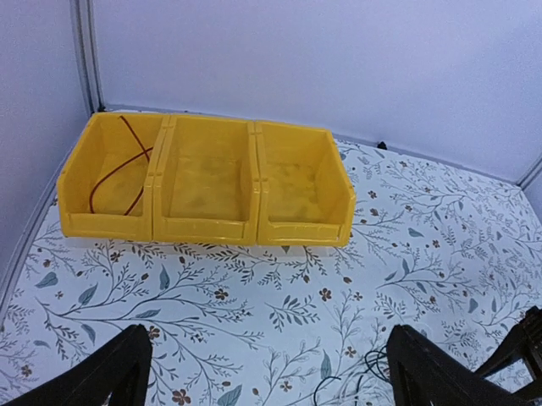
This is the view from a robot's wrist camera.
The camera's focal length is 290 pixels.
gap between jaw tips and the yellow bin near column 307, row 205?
Roughly 34.1 cm.
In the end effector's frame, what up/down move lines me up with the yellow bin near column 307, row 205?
Down 10.4 cm.
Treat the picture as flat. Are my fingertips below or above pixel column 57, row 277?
Below.
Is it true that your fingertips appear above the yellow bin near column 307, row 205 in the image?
No.
